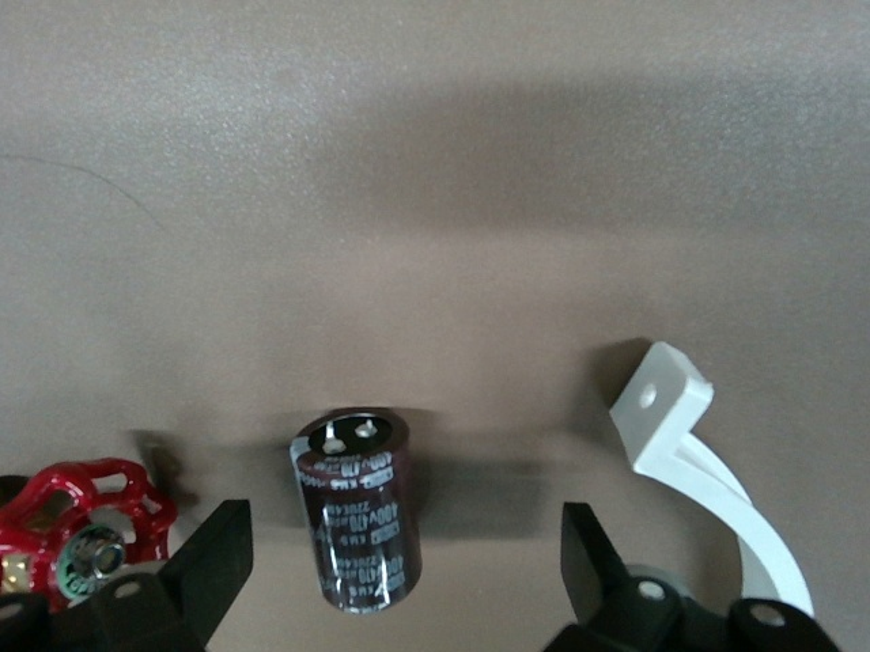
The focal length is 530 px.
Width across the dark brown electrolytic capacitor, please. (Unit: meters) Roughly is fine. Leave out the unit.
0.03
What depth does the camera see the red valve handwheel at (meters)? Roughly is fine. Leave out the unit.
0.13
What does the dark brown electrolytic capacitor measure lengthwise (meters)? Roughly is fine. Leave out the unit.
0.05
